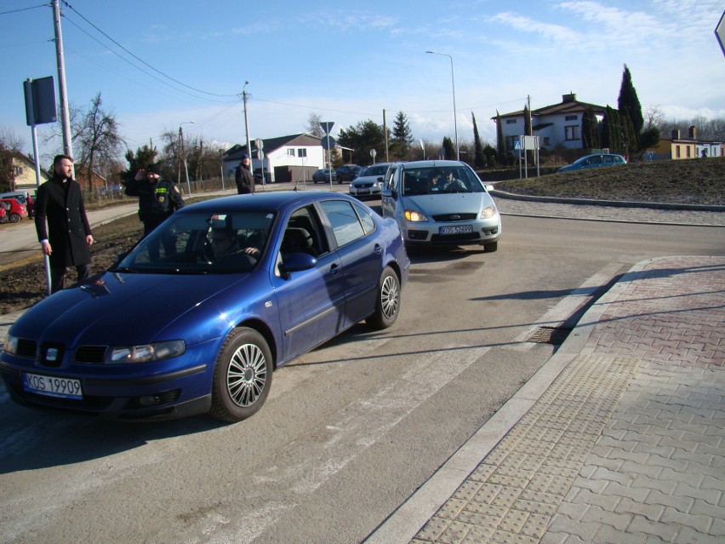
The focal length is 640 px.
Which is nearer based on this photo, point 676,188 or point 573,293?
point 573,293

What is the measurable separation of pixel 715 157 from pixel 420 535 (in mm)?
28695

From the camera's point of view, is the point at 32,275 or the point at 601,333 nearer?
the point at 601,333

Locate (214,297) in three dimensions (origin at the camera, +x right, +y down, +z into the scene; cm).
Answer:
(-107, 18, 465)

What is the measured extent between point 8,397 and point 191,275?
1.97 m

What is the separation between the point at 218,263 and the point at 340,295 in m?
1.25

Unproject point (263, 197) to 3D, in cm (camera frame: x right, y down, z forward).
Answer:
(-97, -73, 629)

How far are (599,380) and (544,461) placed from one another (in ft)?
5.41

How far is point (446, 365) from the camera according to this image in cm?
593

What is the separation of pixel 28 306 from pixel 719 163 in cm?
2517

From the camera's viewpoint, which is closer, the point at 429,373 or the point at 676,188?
the point at 429,373

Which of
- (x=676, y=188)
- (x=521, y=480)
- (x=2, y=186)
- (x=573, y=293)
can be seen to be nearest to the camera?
(x=521, y=480)

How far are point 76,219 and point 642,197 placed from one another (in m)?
18.9

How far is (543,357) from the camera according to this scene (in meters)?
6.09

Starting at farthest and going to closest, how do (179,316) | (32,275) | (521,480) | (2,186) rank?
(2,186), (32,275), (179,316), (521,480)

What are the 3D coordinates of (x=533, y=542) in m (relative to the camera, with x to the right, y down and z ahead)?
(0.82, 1.29, 3.07)

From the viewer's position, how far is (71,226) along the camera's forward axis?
307 inches

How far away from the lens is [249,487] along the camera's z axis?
380 cm

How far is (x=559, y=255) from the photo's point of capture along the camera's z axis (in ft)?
39.0

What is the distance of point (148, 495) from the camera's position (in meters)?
3.75

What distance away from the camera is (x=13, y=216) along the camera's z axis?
3584 centimetres

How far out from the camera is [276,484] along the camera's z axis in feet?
12.5

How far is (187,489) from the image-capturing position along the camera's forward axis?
150 inches
